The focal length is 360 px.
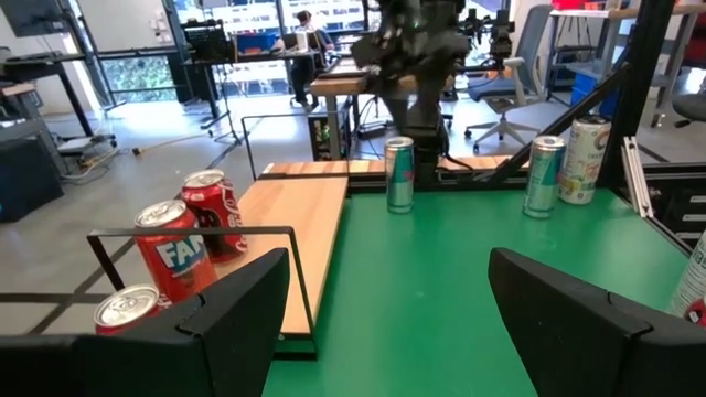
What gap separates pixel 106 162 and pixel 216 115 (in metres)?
1.18

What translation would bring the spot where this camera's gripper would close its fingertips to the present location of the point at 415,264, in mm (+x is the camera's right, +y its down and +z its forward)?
(82, 77, 447)

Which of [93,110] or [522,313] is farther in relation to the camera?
[93,110]

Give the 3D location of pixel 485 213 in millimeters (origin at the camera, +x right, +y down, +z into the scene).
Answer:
(247, 21, 682)

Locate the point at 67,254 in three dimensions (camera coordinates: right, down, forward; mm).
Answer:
(-1559, 281, 1907)

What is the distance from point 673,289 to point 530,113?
3.53 meters

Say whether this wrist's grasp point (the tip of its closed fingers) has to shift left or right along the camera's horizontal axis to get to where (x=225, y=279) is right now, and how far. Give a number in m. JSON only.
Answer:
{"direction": "left", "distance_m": 0.040}

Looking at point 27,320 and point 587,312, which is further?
point 27,320

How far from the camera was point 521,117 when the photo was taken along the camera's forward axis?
3474mm

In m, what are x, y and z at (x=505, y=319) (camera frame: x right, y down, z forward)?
(0.041, 0.032, 0.097)

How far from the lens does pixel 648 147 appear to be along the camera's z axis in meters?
2.60

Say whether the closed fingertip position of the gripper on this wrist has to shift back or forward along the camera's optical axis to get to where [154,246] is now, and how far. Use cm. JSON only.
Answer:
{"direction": "forward", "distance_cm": 26.0}

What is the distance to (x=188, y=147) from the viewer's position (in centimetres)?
340.0

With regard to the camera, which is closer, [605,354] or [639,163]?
[605,354]

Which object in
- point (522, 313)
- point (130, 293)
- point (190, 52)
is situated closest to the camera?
point (522, 313)

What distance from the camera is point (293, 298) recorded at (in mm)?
435

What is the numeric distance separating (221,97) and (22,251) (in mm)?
2604

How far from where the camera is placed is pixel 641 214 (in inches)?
25.55

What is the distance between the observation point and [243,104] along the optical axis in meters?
4.06

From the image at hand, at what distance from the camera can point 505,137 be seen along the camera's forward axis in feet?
10.63

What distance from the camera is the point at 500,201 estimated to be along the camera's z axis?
28.27 inches

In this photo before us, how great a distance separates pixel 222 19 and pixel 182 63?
62.2 cm

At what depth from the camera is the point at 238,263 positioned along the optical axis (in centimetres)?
49.5

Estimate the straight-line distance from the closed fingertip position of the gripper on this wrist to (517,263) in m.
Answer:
0.04

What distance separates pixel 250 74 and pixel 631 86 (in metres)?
3.99

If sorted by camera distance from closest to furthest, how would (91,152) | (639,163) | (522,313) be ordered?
1. (522,313)
2. (639,163)
3. (91,152)

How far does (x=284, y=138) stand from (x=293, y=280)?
302.1cm
